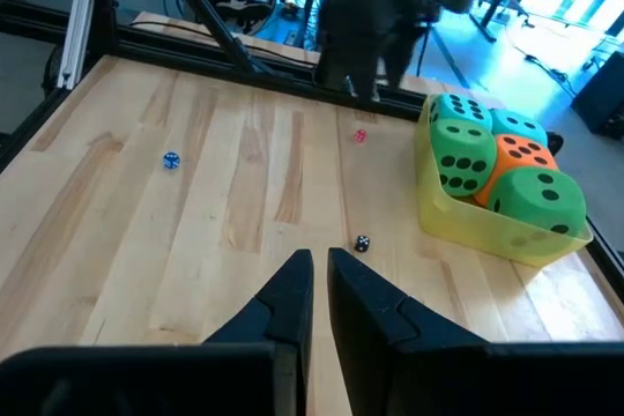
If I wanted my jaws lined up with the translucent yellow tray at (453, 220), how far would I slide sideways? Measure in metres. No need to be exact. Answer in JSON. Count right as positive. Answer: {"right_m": 0.18}
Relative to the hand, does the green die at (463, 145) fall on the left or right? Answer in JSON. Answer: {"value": "right"}
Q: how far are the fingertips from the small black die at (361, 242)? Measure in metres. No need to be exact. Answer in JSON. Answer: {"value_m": 0.32}
